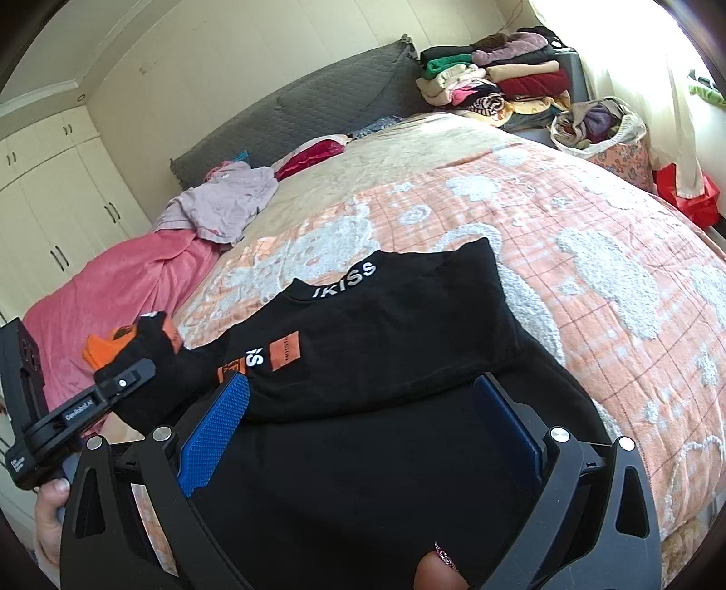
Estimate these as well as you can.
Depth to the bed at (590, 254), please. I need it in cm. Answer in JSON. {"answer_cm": 23.1}
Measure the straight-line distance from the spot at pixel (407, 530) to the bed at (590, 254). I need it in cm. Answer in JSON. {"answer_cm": 31.8}
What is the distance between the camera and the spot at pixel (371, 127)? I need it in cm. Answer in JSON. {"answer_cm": 158.7}
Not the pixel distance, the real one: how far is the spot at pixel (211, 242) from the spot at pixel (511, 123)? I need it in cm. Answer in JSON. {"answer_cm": 156.9}
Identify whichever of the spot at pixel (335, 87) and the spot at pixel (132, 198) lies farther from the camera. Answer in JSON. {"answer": "spot at pixel (132, 198)"}
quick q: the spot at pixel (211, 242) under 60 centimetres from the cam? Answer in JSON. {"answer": false}
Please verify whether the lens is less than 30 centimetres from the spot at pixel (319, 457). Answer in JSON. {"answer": true}
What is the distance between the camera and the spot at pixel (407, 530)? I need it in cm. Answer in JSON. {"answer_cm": 13.1}
